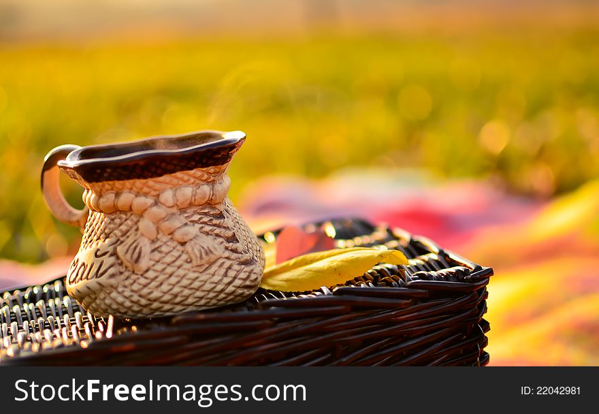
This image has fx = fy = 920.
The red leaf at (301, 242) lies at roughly 0.587 m from the camera.
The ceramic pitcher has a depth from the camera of 0.483 m.
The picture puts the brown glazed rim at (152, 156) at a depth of 0.469 m.
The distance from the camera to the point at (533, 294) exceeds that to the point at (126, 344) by 0.296 m.
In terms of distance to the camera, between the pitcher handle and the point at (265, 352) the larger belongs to the pitcher handle.
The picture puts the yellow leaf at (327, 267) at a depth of 0.525 m.
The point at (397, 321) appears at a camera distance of 0.499 m.
